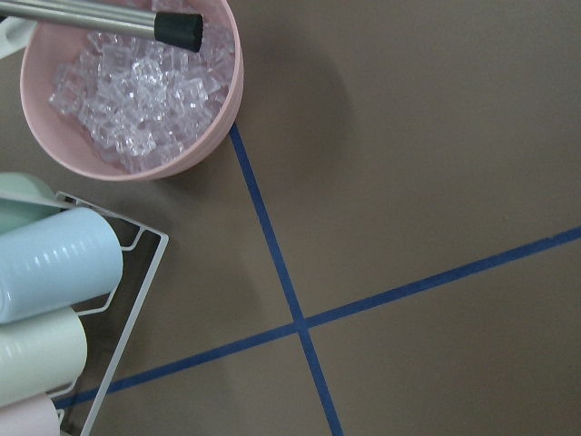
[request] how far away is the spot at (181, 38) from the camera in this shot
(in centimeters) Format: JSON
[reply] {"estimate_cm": 31.3}
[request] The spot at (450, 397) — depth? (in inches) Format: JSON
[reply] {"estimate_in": 14.7}
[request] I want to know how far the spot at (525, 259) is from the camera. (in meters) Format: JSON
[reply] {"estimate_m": 0.374}
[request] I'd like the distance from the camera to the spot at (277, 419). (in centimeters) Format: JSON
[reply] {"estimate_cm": 39.9}
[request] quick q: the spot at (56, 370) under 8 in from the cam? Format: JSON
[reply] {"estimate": false}
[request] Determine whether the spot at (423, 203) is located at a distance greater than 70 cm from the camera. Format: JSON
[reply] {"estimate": false}
